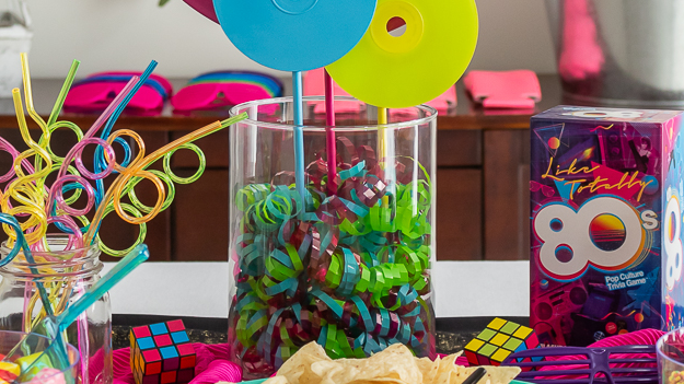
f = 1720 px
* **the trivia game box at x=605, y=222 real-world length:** 17 centimeters
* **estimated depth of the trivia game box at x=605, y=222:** 129 centimeters
